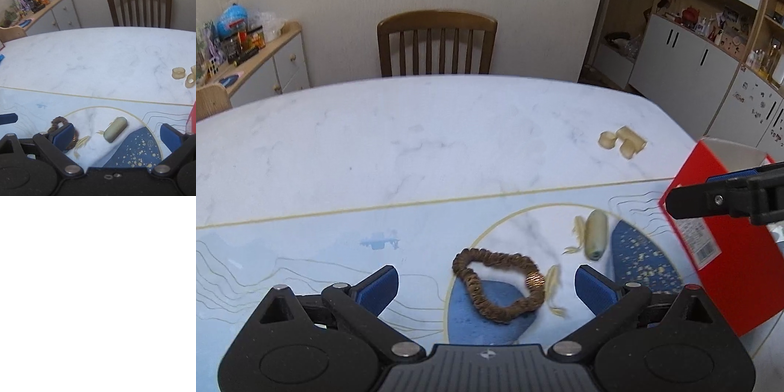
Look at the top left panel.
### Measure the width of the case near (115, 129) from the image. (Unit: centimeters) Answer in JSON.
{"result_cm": 2.5}

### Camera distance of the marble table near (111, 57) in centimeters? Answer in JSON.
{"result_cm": 41.1}

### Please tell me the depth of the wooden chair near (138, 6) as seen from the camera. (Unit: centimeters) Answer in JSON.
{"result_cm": 98.1}

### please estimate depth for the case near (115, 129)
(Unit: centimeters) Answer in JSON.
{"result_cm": 25.9}

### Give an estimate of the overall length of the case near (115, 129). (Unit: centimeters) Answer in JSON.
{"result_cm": 5.2}

